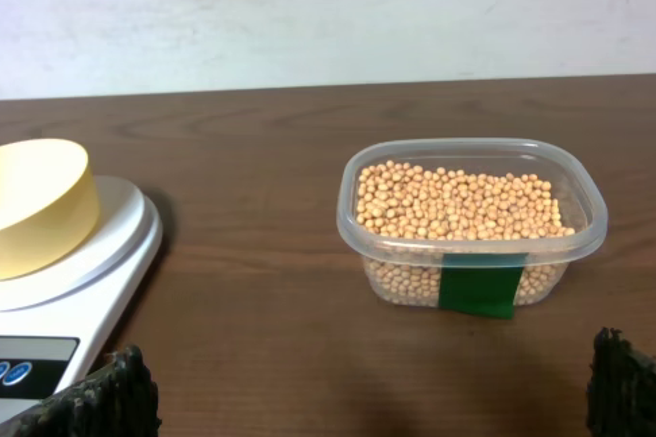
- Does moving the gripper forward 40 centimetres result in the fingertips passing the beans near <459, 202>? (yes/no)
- Yes.
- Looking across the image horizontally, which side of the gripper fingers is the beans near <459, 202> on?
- Right.
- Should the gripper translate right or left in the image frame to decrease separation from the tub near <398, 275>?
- Right.
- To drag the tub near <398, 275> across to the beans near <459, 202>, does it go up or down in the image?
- Up.
